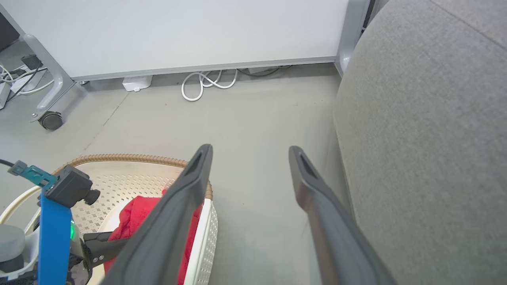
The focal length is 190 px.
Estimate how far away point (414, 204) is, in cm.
14.8
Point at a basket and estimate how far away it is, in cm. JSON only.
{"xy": [130, 158], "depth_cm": 31.6}
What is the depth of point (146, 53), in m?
0.596
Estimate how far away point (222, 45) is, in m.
0.572
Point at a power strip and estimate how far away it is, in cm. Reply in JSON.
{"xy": [137, 83], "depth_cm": 69.9}
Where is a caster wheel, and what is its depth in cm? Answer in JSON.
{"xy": [49, 121], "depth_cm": 60.2}
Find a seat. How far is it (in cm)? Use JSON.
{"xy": [427, 138], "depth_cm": 14.1}
